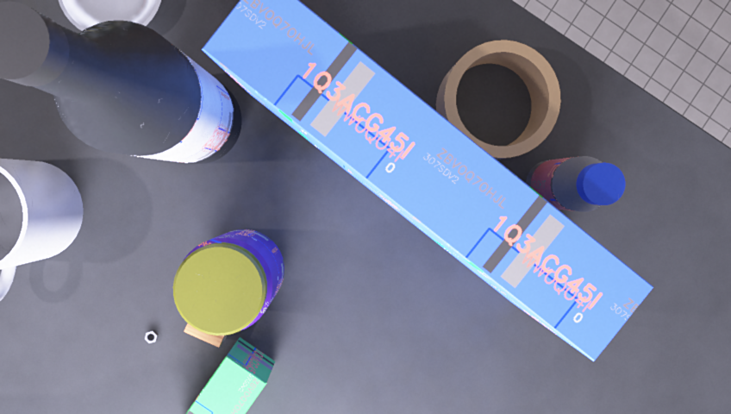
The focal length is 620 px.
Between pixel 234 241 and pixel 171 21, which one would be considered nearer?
pixel 234 241

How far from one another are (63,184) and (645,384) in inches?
21.24

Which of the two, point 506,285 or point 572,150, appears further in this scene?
point 572,150

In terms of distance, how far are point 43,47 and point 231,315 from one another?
0.241 meters

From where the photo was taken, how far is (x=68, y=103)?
0.307 m

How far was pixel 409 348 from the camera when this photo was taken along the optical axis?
0.553 m

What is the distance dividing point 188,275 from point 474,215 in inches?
8.09

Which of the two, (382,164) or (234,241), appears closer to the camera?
(382,164)

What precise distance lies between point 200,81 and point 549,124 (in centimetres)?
27.6

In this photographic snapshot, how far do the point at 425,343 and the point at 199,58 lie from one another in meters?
0.321

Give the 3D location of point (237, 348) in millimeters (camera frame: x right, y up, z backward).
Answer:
(-108, -118, -519)

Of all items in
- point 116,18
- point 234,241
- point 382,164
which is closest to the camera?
point 382,164

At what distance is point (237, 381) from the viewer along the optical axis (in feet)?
1.601

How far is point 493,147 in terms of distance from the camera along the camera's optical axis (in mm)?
500

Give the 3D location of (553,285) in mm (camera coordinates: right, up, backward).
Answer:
(112, -46, -366)

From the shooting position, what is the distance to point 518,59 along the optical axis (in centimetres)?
51.1

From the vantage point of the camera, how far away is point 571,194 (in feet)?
1.497

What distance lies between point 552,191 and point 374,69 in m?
0.198

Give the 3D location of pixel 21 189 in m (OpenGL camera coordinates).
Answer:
(-0.249, 0.013, -0.447)

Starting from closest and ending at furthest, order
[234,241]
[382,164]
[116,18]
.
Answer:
1. [382,164]
2. [234,241]
3. [116,18]

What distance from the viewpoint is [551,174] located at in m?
0.485

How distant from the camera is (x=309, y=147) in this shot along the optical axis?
1.783 feet

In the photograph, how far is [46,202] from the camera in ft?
1.560
